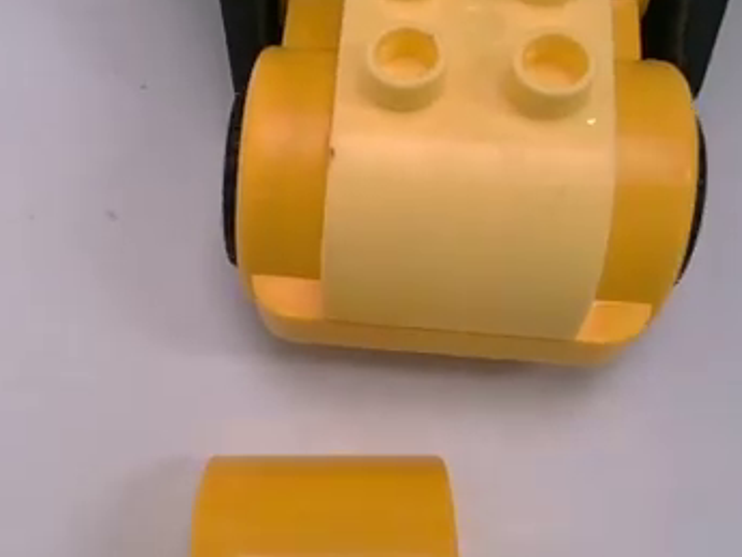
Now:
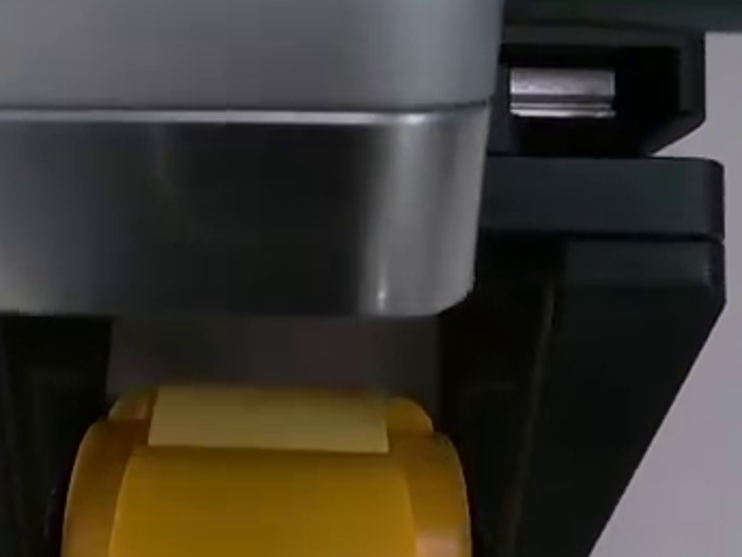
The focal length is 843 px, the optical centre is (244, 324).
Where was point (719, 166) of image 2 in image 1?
moved
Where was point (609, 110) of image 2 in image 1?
out of view
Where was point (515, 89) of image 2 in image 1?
out of view
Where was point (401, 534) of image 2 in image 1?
moved
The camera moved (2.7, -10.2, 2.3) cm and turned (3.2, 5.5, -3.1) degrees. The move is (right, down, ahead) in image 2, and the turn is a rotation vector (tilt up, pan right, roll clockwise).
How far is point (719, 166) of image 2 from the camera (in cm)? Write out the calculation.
In image 1: it moved, so can't triangulate
Depth ≈ 9.0 cm
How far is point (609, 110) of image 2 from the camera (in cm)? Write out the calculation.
In image 1: out of view, so can't triangulate
Depth ≈ 9.8 cm
